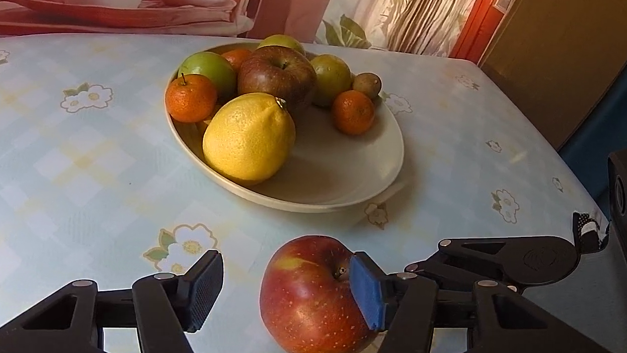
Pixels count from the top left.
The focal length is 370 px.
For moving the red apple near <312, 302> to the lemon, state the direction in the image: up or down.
Up.
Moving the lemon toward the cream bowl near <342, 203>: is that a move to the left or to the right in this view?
Right.
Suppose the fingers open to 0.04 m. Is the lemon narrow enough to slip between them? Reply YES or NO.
NO.
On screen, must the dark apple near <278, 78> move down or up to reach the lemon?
Down.
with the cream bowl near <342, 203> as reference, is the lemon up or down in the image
Up.
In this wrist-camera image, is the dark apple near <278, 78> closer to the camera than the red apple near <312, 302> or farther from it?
Farther.
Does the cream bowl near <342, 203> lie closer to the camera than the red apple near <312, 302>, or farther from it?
Farther.
